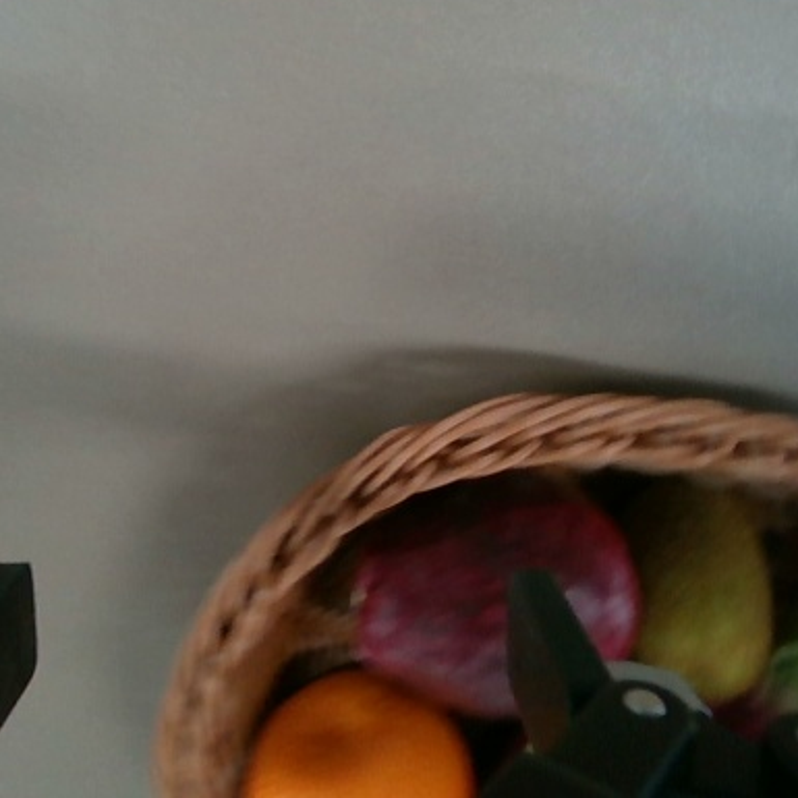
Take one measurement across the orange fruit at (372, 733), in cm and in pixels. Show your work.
Real size ≈ 6.5 cm
Edges: (260, 733), (459, 733)
Size in pixels = 459 - 260 = 199 px
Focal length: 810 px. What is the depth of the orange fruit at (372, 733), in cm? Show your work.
Distance from the camera = focal length * real size / size in pixels = 810 * 6.5 / 199 = 26.5 cm
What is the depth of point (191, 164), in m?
0.26
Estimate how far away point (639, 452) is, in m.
0.22
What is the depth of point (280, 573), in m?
0.23
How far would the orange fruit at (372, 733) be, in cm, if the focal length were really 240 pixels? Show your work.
Distance from the camera = focal length * real size / size in pixels = 240 * 6.5 / 199 = 7.8 cm
